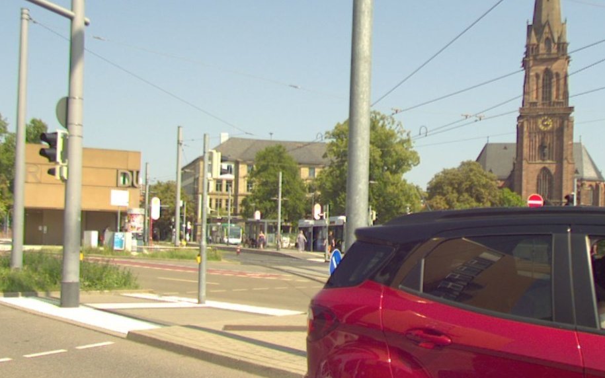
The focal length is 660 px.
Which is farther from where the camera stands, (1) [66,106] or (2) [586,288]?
(1) [66,106]

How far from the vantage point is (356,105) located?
6.73 meters

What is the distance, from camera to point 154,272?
26.0m

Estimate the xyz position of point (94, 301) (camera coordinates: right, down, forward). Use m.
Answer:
(-4.43, 2.34, 14.10)

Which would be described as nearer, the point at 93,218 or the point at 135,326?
the point at 135,326

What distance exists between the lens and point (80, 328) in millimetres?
9754

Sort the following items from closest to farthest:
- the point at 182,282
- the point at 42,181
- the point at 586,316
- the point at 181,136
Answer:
the point at 586,316
the point at 182,282
the point at 181,136
the point at 42,181

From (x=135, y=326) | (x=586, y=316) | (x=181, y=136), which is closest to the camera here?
(x=586, y=316)

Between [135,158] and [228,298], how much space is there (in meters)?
38.9

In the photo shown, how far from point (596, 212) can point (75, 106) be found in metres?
10.7

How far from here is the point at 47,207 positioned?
50560 millimetres

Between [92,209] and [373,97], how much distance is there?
47964 millimetres

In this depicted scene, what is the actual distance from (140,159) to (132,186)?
2.22 metres

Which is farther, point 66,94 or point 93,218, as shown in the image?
point 93,218

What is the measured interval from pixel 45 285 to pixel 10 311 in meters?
3.11

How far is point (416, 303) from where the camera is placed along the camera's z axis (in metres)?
4.24

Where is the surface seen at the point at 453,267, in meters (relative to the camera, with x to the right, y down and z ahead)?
(0.73, 0.37, 3.15)

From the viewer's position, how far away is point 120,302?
1406cm

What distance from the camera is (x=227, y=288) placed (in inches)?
748

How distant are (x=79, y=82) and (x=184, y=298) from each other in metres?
5.82

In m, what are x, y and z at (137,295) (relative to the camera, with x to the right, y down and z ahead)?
(-4.02, 2.54, 16.06)

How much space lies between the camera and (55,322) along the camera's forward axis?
34.0 ft

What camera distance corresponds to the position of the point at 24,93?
18048mm
